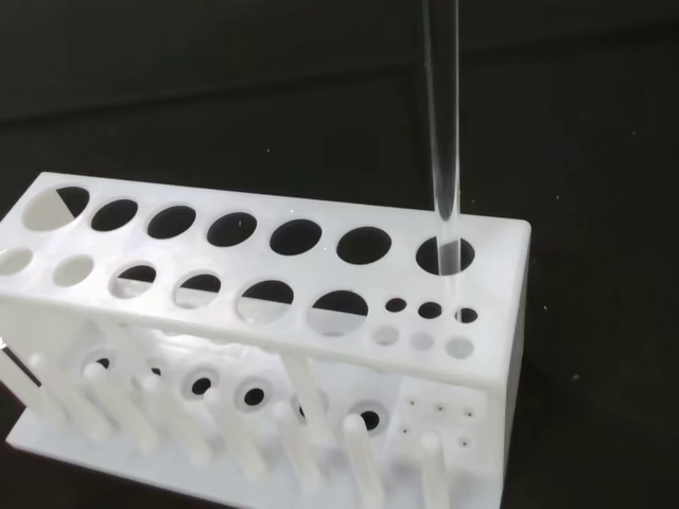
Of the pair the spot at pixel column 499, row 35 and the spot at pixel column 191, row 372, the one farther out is the spot at pixel column 499, row 35.
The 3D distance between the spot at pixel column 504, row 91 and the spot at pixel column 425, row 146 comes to 3 in.
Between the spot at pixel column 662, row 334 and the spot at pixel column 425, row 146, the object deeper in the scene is the spot at pixel column 425, row 146.
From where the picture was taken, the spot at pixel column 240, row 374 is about 13 in away.
